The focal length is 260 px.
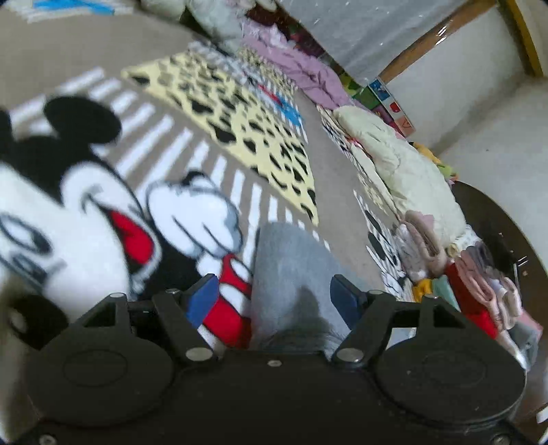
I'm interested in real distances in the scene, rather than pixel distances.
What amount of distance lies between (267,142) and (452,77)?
1855 mm

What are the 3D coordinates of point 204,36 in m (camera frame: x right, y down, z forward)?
(-0.186, -0.487, 0.528)

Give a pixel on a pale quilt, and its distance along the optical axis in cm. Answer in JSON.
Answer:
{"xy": [404, 171], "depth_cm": 88.1}

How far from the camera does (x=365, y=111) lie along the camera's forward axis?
3.412ft

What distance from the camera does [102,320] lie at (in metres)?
0.07

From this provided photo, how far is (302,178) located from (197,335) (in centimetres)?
32.8

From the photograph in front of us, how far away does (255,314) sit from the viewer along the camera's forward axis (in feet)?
0.51

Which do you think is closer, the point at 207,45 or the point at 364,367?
the point at 364,367

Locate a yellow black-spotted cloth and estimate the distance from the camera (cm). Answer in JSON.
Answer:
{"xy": [240, 130], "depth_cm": 31.3}

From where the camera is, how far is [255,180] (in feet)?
0.88

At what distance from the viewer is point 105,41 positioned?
20.6 centimetres

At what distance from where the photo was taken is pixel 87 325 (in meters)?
0.07

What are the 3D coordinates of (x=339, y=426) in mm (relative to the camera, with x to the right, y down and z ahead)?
(13, 41, 37)

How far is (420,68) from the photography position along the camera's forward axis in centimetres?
130.4

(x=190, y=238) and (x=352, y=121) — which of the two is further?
(x=352, y=121)

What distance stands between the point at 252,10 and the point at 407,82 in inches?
44.30

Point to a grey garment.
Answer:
(291, 274)

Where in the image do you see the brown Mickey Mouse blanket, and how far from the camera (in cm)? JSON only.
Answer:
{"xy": [103, 205], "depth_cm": 12.4}

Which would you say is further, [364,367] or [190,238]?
[190,238]

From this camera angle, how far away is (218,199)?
206 mm

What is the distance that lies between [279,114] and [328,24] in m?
1.15
